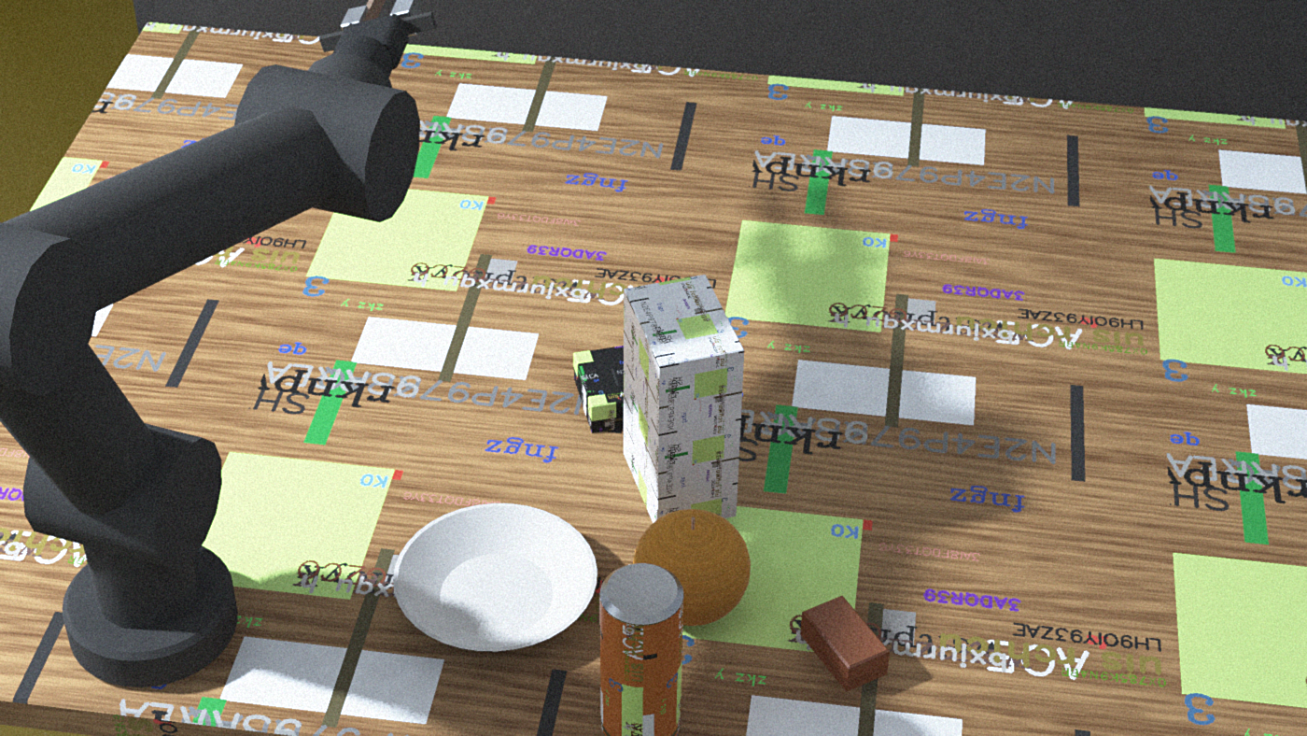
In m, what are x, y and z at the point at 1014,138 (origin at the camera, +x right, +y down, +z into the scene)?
(0.335, -0.213, 1.940)

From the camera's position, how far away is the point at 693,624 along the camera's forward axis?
145.2 cm

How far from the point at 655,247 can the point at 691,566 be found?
45.3 centimetres

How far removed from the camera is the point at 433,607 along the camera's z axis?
147.6 centimetres

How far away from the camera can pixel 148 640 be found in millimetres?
1414

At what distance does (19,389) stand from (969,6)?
1072 millimetres

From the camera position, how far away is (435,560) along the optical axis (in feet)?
4.942

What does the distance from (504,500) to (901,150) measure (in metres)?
0.574

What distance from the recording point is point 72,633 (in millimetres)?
1422

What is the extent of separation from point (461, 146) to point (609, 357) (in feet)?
1.188

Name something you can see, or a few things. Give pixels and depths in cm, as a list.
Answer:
- plate [495, 577]: 150.4 cm
- can [640, 651]: 131.8 cm

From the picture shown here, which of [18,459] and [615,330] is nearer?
[18,459]

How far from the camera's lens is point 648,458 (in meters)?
1.527

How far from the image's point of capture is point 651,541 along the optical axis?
1445 millimetres

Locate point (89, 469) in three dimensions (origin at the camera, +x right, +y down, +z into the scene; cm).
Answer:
(-34.7, 6.2, 128.5)

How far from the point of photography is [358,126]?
1.351 meters

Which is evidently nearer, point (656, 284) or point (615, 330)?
point (656, 284)

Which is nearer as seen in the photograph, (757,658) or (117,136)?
(757,658)
